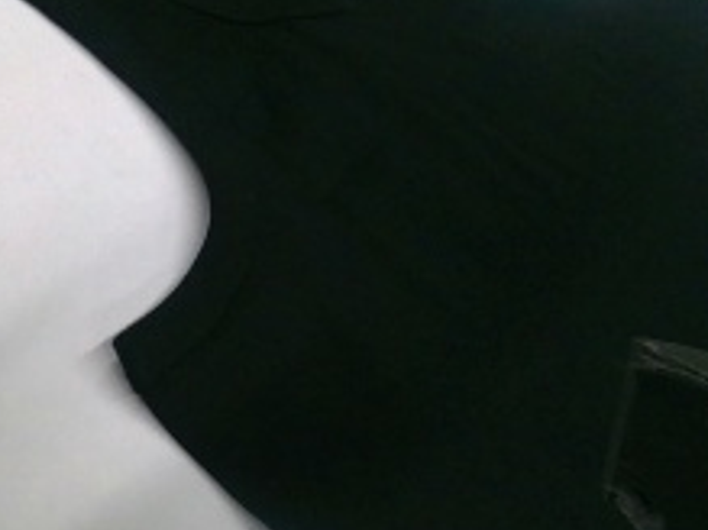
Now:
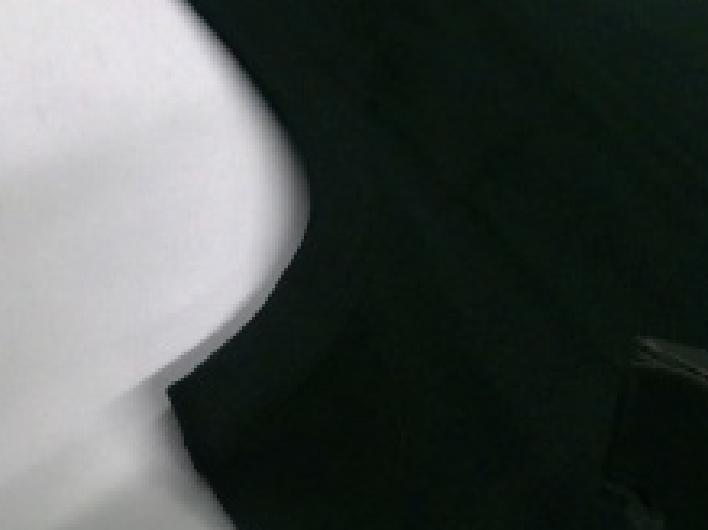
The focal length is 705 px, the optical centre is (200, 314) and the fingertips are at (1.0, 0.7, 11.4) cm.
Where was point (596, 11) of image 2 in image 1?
[449, 43]
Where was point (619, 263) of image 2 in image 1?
[455, 232]
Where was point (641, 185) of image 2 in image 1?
[477, 173]
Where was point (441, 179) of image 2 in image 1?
[311, 186]
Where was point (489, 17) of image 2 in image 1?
[356, 63]
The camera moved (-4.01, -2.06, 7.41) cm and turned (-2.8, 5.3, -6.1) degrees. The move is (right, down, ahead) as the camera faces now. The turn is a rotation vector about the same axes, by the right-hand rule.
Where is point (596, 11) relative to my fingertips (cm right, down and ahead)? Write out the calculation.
Same point in image 1: (449, 43)
Lens distortion: small
Without the rotation = (449, 43) rotated by (2.8, -5.3, 6.1) degrees = (410, 36)
Shift in x = 410 - 596 = -186 px
Pixels from centre = 410 - 200 = 210 px
Depth = (focal length * move right - pixels from centre * move ahead) / shift = (705 * (-4.01) - 210 * 7.41) / (-186) = (-2827.05 - 1556.1) / (-186) = -4383.15 / (-186) = 23.6 cm
Right of the camera ~ 13.4 cm
Down from the camera ~ -10.3 cm
From the fingertips = (right, down, depth) - fingertips = (13.4, -10.3, 23.6) - (1.0, 0.7, 11.4) = (12.4, -11.0, 12.2) cm
Is that point where the fingertips would close? no
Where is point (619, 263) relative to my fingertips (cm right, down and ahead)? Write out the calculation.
Same point in image 1: (455, 232)
Lens distortion: small
Without the rotation = (455, 232) rotated by (2.8, -5.3, 6.1) degrees = (394, 223)
Shift in x = 394 - 619 = -225 px
Pixels from centre = 394 - 200 = 194 px
Depth = (focal length * move right - pixels from centre * move ahead) / shift = (705 * (-4.01) - 194 * 7.41) / (-225) = (-2827.05 - 1437.54) / (-225) = -4264.59 / (-225) = 19.0 cm
Right of the camera = (x - centre x) * depth / focal length = (619 - 200) * 19.0 / 705 = 11.3 cm
Down from the camera = (y - centre y) * depth / focal length = (263 - 314) * 19.0 / 705 = -1.4 cm
From the fingertips = (right, down, depth) - fingertips = (11.3, -1.4, 19.0) - (1.0, 0.7, 11.4) = (10.3, -2.1, 7.6) cm
Is that point where the fingertips would close? no
